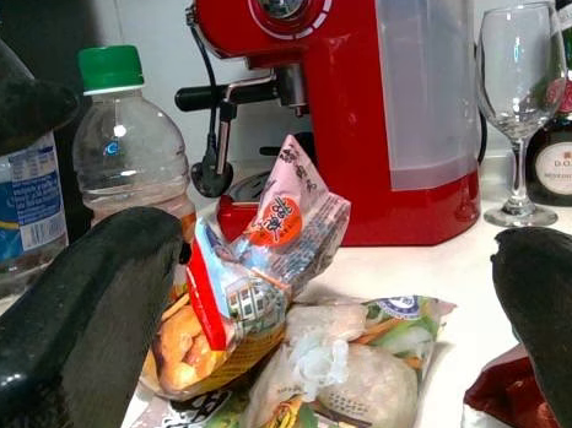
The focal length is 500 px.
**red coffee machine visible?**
yes

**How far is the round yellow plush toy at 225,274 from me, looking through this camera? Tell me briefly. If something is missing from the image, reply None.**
None

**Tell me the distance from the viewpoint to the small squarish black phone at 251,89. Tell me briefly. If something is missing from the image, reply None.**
None

